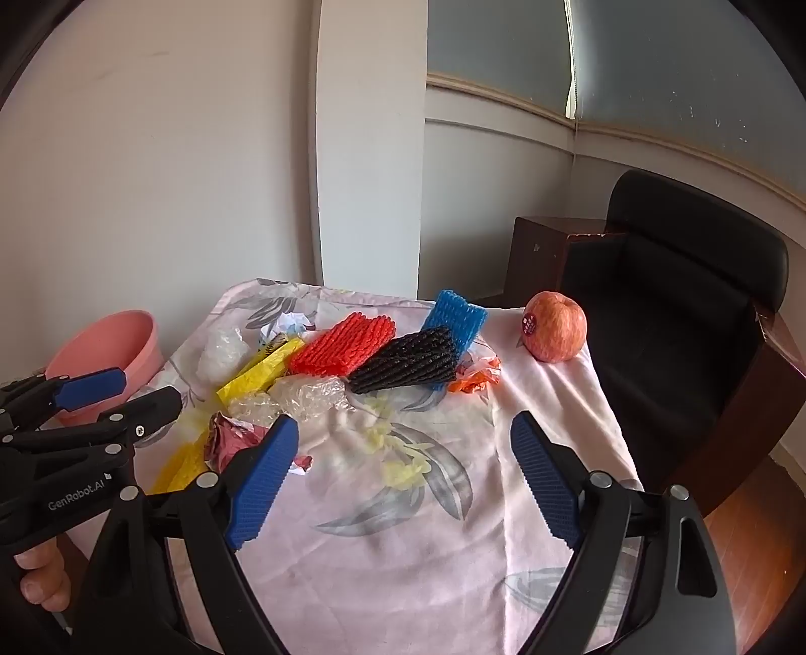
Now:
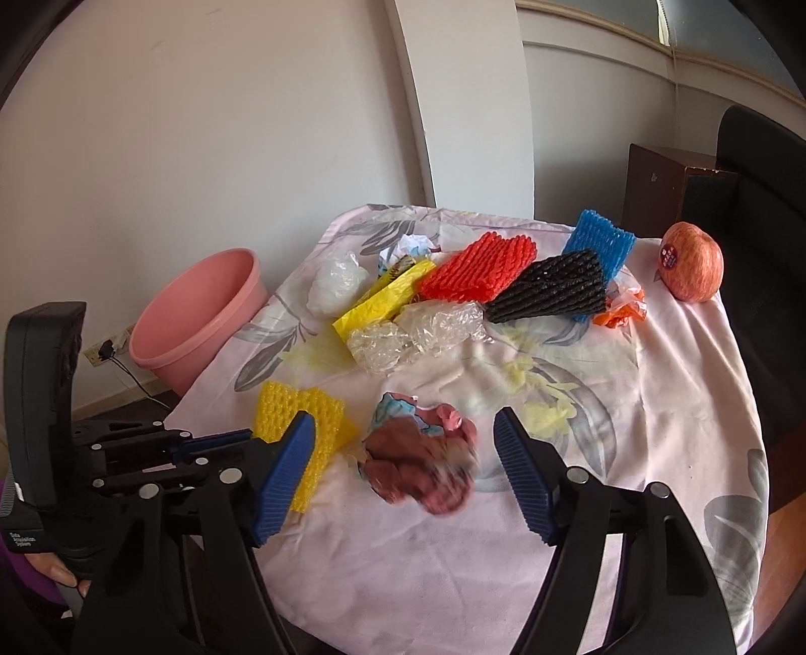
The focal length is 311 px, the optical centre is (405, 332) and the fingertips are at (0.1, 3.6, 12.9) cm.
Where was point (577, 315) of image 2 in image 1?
[433, 384]
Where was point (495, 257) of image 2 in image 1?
[354, 336]
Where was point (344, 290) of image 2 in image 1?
[227, 362]
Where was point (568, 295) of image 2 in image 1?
[418, 367]
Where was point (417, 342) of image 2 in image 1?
[286, 410]
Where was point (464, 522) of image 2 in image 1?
[333, 561]
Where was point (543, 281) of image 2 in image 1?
[398, 356]
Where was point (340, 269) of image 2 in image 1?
[225, 342]
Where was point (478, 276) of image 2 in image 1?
[336, 354]
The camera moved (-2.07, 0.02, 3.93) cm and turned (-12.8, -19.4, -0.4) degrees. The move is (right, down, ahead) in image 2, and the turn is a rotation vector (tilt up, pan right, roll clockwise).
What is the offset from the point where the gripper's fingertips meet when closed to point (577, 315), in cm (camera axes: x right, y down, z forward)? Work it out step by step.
In image 1: (433, 384)
Lens distortion: too large to triangulate
Depth by eye ~ 23.7 cm
Right of the camera ~ 14.8 cm
Down from the camera ~ -1.4 cm
Offset = (right, down, depth) - fingertips = (14.8, -1.4, 23.7) - (0.1, 3.6, 12.9) = (14.7, -5.0, 10.8) cm
Between the fingers? no
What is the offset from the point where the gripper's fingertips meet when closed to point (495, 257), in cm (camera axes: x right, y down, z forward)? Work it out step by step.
In image 1: (354, 336)
Lens distortion: too large to triangulate
Depth by eye ~ 22.1 cm
Right of the camera ~ 6.8 cm
Down from the camera ~ -5.6 cm
Offset = (right, down, depth) - fingertips = (6.8, -5.6, 22.1) - (0.1, 3.6, 12.9) = (6.7, -9.2, 9.2) cm
Between the fingers? no
